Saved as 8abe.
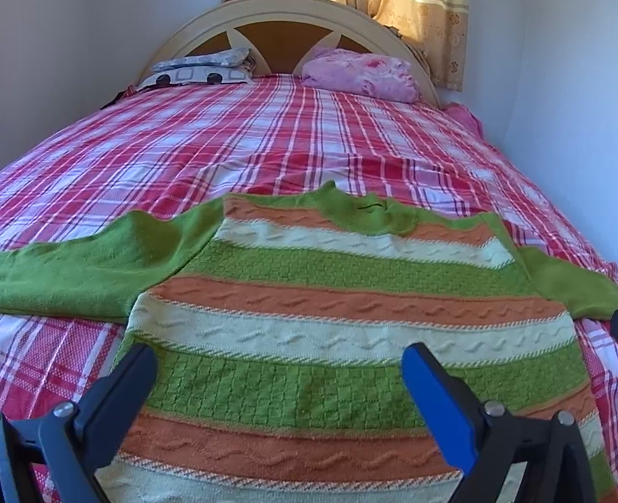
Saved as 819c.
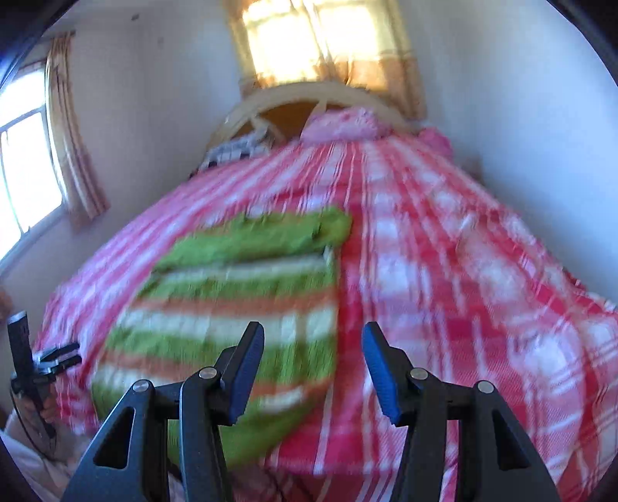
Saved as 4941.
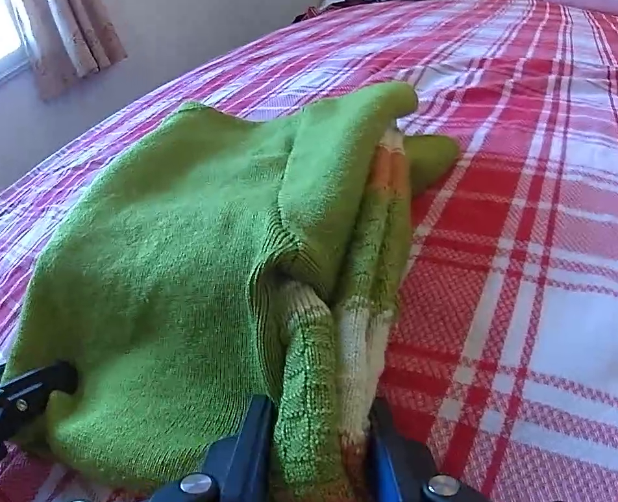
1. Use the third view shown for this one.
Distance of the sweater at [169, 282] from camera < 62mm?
no
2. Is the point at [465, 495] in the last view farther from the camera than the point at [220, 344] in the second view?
no
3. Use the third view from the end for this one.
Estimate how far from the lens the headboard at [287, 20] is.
roughly 1323mm
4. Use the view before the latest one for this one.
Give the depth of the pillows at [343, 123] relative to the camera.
roughly 1328mm
